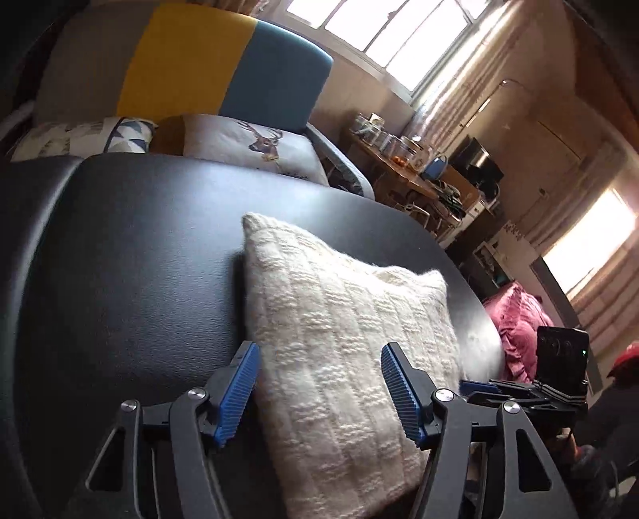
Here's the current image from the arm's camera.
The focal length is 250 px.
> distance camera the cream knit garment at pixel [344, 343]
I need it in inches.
It's 6.0 inches away.
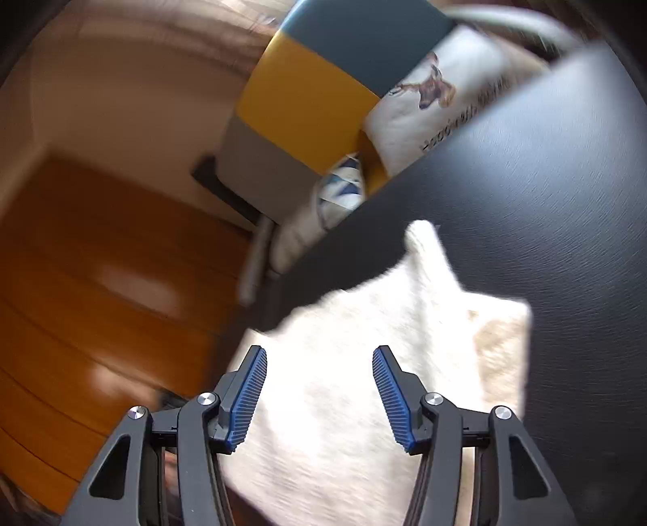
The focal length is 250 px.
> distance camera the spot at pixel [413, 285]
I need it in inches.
It's 7.7 inches away.
